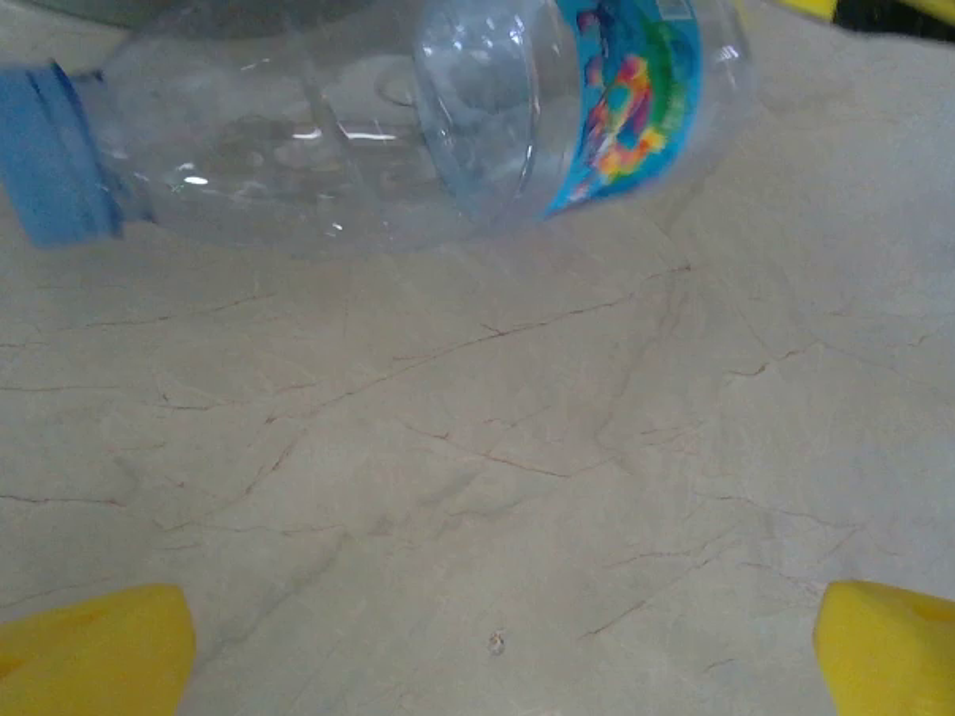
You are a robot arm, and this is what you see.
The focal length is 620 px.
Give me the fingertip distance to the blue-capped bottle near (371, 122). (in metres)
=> Close to 0.116 m.
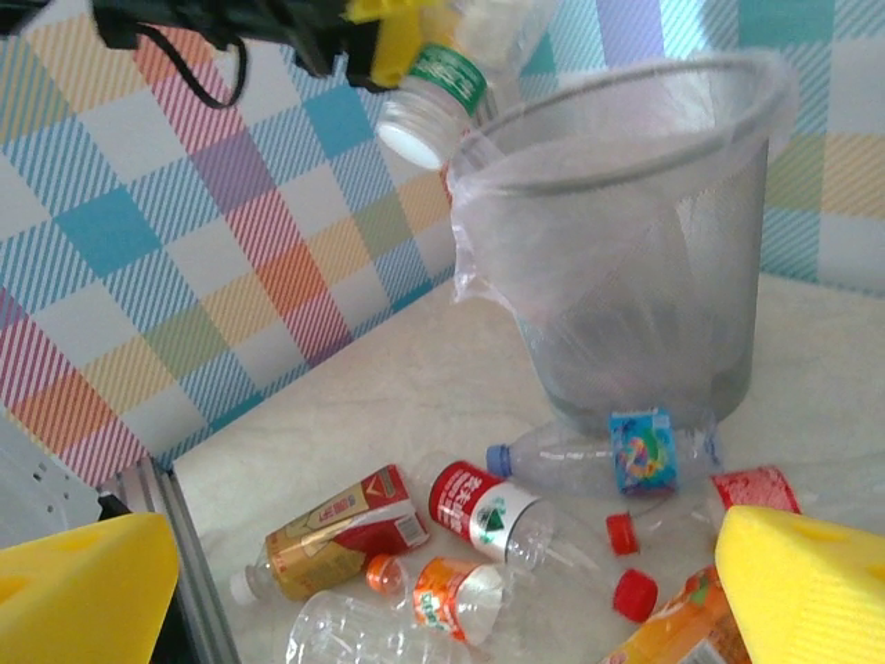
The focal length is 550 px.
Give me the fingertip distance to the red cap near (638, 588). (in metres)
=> Close to 0.335 m.
